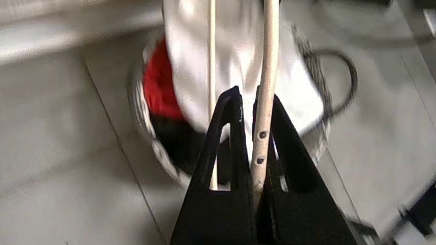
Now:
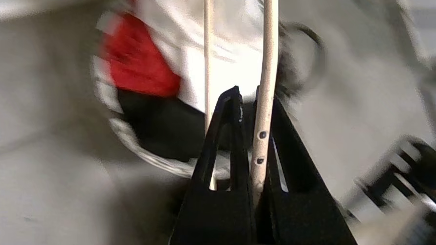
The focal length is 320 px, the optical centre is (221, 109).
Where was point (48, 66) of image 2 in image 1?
[88, 95]
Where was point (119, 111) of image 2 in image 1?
[153, 133]
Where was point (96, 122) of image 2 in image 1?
[134, 147]
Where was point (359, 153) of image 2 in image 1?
[397, 183]
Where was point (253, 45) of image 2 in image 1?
[287, 69]
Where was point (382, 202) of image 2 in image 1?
[429, 231]
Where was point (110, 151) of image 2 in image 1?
[143, 176]
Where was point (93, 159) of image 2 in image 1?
[127, 184]
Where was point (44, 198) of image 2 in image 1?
[80, 223]
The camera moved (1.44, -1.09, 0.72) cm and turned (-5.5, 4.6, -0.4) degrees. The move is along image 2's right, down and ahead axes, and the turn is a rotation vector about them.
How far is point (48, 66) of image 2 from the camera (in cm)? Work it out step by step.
In image 1: (88, 95)
Lens distortion: small
Without the rotation = (88, 95) rotated by (5.5, -4.6, 0.4) degrees = (56, 62)
Shift in x = 56 - 48 = 8 px, too small to triangulate
Depth by eye ≈ 71.5 cm
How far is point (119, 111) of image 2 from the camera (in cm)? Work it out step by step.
In image 1: (153, 133)
Lens distortion: small
Without the rotation = (153, 133) rotated by (5.5, -4.6, 0.4) degrees = (126, 102)
Shift in y = 102 - 111 = -9 px, too small to triangulate
Depth by eye ≈ 47.8 cm
